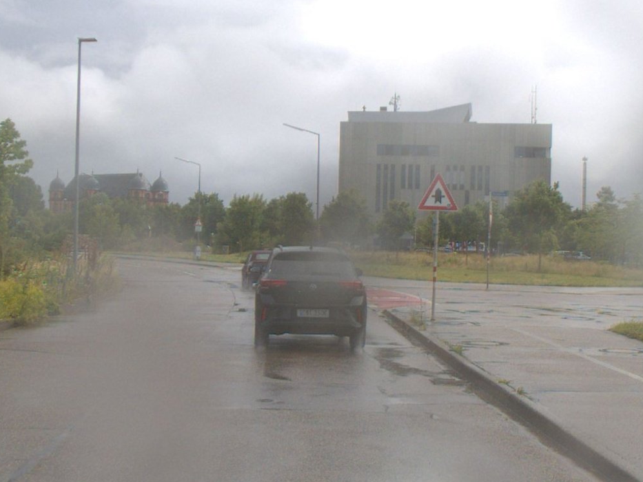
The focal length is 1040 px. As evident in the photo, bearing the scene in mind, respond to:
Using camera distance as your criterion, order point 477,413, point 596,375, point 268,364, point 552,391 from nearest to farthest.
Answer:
point 477,413 < point 552,391 < point 596,375 < point 268,364

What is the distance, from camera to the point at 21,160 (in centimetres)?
3652

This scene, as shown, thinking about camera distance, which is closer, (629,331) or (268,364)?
(268,364)

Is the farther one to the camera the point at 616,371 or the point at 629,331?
the point at 629,331

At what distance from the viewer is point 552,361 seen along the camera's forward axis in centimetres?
1356

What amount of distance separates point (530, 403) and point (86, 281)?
70.2 ft

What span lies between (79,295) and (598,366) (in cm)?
1828

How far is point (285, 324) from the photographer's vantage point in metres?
15.5

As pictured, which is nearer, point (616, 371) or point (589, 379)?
point (589, 379)

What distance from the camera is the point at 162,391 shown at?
36.0 feet

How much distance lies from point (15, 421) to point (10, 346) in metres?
7.24

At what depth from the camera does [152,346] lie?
16122mm

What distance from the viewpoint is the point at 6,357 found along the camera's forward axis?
1437cm

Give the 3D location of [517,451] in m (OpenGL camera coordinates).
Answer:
(1.55, -1.59, -8.23)

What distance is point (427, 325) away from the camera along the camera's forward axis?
1985cm

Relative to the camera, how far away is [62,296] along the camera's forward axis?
26.0 meters

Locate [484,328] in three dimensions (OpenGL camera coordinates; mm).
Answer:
(2967, -1524, -18907)

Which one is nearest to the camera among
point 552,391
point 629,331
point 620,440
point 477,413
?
point 620,440

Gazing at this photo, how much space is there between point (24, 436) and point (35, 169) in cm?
3003

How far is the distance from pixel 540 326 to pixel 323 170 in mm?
5284

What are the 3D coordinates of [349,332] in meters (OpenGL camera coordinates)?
(0.42, -1.31, -15.58)

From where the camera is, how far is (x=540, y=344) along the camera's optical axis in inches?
638

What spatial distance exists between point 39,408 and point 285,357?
5854 mm
